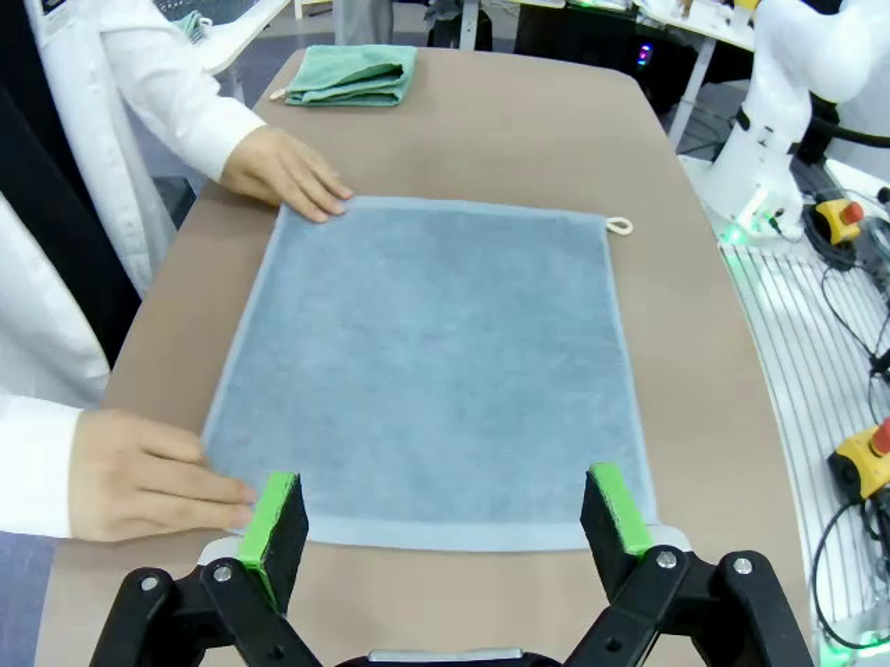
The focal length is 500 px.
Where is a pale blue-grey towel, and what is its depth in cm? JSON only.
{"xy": [431, 361], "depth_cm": 40.5}
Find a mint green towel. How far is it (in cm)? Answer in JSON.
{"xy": [348, 72], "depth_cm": 65.5}
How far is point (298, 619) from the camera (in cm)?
28.5
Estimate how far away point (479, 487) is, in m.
0.347
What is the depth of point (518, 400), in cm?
39.0
